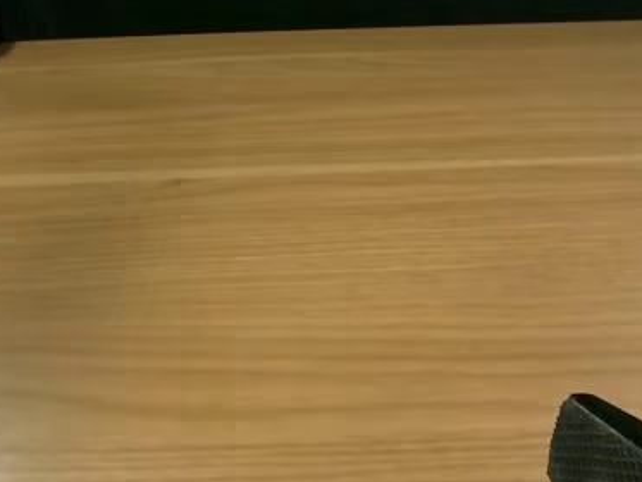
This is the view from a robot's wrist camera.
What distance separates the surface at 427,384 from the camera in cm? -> 29.5 centimeters
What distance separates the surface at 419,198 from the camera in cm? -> 40.3 centimeters
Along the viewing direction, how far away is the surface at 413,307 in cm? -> 33.1 centimeters
